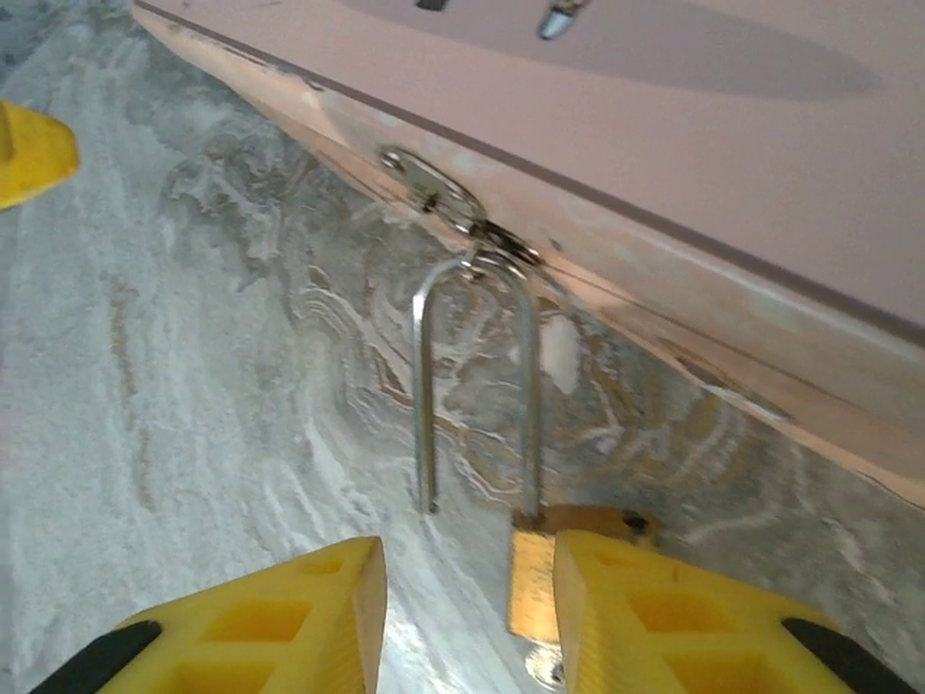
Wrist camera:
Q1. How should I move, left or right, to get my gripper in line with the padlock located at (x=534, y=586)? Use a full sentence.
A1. To grasp the padlock located at (x=534, y=586), the jaws have to slide right.

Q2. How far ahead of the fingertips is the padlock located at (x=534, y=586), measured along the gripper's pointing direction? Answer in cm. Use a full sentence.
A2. Only counting the approach direction, the padlock located at (x=534, y=586) is forward of the fingertip plane by 1.2 cm.

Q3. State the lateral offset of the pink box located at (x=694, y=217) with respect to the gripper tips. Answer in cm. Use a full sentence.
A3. The side-to-side move that centers the gripper on the pink box located at (x=694, y=217) is 2.1 cm to the right.

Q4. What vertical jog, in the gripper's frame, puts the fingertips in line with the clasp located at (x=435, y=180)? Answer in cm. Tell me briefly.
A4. Move 5.9 cm up.

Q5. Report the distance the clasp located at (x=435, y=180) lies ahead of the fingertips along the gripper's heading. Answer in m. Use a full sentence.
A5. Depth-wise, along the approach, the clasp located at (x=435, y=180) lies in front of the fingers by 0.017 m.

